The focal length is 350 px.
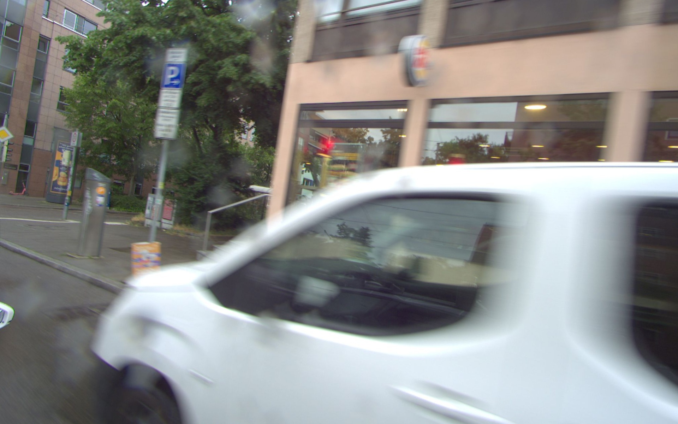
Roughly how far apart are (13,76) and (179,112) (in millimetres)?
31489

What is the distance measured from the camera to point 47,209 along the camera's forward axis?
1979 centimetres

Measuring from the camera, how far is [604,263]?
1024 mm

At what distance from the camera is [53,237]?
9.48 meters

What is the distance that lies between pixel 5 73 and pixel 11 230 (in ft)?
89.6

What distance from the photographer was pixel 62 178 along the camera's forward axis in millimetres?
23905

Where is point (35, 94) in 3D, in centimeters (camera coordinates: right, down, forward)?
(-2526, -1015, 2884)

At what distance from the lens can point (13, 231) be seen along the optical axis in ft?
32.1

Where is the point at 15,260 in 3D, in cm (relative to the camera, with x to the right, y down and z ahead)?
(-626, 72, 670)

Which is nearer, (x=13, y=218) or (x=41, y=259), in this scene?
(x=41, y=259)

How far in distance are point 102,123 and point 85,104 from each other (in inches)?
75.7

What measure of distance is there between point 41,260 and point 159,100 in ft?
13.0

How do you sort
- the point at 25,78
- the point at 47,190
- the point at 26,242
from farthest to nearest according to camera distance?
the point at 47,190 → the point at 25,78 → the point at 26,242

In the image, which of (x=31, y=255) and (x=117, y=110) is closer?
(x=31, y=255)

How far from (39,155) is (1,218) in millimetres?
20868

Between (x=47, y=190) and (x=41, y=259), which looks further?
(x=47, y=190)

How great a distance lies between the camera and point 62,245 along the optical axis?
839cm

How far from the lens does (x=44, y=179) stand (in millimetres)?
28808

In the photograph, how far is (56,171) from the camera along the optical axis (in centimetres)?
2377

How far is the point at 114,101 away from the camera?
74.8ft

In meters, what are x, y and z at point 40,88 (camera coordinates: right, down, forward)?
(-24.47, -10.40, 28.37)

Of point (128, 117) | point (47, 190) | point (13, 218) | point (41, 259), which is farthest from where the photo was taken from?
point (47, 190)

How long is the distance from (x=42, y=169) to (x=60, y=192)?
7352mm
